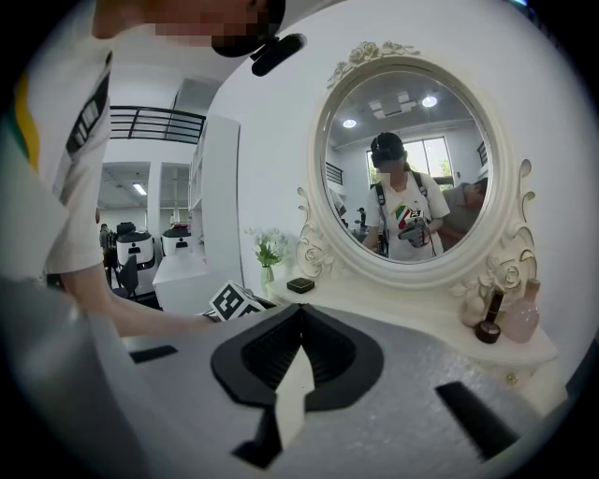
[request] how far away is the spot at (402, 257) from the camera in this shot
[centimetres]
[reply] Approximately 30.0 cm.
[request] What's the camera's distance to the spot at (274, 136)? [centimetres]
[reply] Approximately 60.1 cm.
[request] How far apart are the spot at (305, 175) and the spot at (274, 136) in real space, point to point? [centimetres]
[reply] Approximately 35.0 cm.
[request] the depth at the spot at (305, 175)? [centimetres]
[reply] Approximately 45.4 cm.
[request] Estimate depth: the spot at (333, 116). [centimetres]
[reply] Approximately 38.7 cm.
